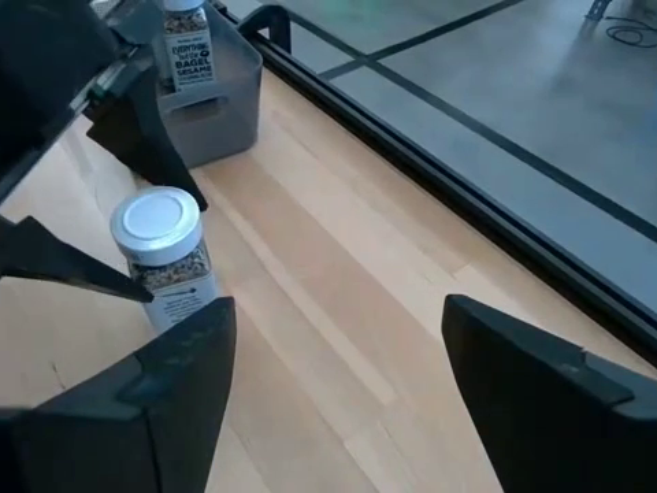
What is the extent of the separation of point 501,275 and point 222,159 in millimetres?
264

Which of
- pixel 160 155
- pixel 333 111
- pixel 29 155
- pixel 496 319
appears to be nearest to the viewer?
pixel 496 319

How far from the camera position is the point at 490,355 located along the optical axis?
86 mm

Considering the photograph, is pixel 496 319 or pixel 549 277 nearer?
pixel 496 319

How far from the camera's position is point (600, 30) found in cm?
260.6

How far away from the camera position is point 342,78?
2176 millimetres

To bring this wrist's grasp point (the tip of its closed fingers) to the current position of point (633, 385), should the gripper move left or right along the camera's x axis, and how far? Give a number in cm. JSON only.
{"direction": "right", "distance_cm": 4.5}

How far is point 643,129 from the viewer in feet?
6.617

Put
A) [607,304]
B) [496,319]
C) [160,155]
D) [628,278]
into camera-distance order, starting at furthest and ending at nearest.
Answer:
[628,278]
[607,304]
[160,155]
[496,319]

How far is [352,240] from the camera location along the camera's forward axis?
1.196 ft

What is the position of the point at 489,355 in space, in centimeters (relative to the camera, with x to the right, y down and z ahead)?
(3.0, 2.1, 8.6)

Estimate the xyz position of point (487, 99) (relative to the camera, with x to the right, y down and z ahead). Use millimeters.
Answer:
(733, -681, 2114)

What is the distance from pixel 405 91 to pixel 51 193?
197.8cm

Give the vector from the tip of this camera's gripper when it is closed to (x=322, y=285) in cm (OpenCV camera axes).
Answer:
(-0.7, 1.0, 22.4)

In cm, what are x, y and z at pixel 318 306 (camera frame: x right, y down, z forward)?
(-0.8, 4.3, 32.2)

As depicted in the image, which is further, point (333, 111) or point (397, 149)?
point (333, 111)

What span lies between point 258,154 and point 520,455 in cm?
38.3

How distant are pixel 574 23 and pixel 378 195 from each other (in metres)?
2.918

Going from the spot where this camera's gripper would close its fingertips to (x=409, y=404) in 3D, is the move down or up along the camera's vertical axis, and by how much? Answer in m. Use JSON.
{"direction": "down", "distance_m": 0.080}

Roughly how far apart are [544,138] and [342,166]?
1.801 m

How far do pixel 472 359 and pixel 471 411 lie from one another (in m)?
0.011

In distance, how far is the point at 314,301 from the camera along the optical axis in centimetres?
32.4

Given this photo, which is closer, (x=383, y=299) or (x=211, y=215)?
(x=383, y=299)

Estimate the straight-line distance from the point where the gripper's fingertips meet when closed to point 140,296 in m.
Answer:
0.147

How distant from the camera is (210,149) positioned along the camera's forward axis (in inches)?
15.81

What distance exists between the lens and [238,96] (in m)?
0.380

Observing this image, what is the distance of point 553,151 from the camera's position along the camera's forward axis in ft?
6.196
